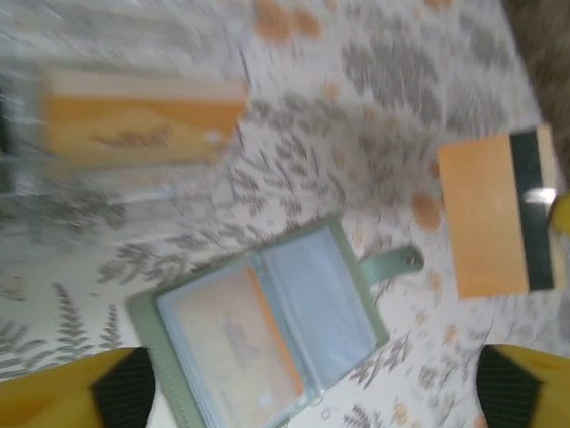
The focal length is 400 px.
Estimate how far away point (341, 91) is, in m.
0.35
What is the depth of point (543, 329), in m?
0.43
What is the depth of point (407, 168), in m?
0.38
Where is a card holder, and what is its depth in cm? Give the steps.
Location: (250, 336)
Opposite edges: (241, 255), (304, 406)
Span in pixels = sqrt((304 - 241)**2 + (406 - 255)**2) = 164 px
Physical span ~ 10.1 cm
Depth = focal length * physical span / span in pixels = 400 * 10.1 / 164 = 24.6 cm
